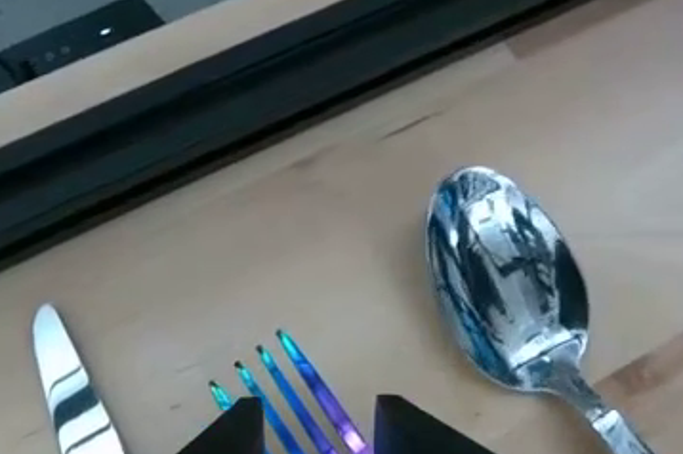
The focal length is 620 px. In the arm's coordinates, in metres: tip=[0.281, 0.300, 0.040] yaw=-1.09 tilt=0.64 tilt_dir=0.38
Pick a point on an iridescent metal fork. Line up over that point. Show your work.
Iridescent metal fork: pixel (319, 441)
Where the gripper would land: (298, 444)
Gap right in the picture ≈ 0.006 m
Gap up in the picture ≈ 0.000 m
Picture right, in the arm's axes = (cos(yaw), sin(yaw)) = (cos(-1.09), sin(-1.09)) = (0.462, -0.887)
Picture up, in the arm's axes = (-sin(yaw), cos(yaw)) = (0.887, 0.462)
Move = gap right * picture right + gap up * picture up = 0.006 * (0.462, -0.887) + 0.000 * (0.887, 0.462) = (0.003, -0.005) m
Goal = tip + move = (0.281, 0.300) + (0.003, -0.005) = (0.284, 0.295) m
Distance to move = sqrt(0.003^2 + (-0.005)^2) = 0.006 m
Lined up already (within 0.02 m)? 0.006 < 0.02, so yes
